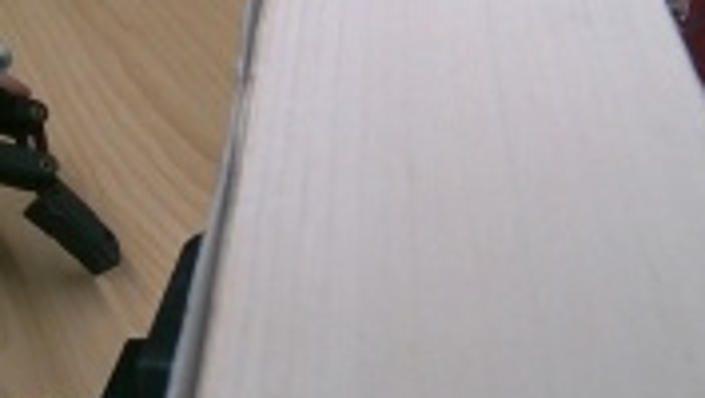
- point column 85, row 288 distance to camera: 35.1cm
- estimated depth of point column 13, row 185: 32.8cm
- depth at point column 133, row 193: 39.3cm
